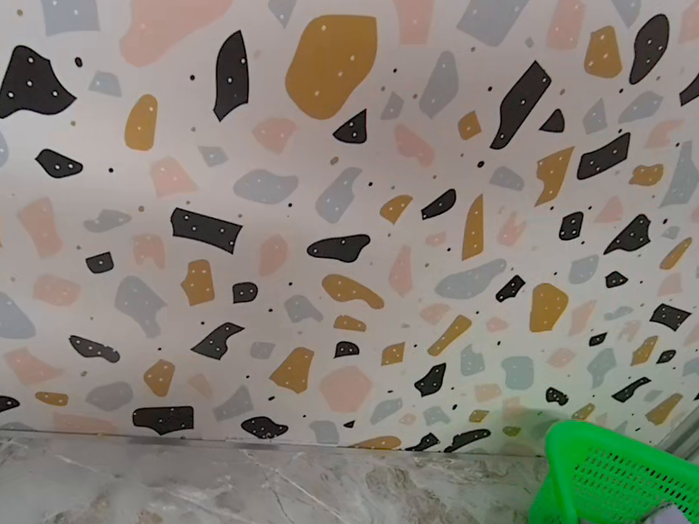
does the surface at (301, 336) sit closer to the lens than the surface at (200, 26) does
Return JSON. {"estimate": false}
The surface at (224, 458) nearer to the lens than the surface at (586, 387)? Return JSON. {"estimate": true}
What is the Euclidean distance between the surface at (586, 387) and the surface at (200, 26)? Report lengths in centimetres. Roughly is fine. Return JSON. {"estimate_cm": 55}
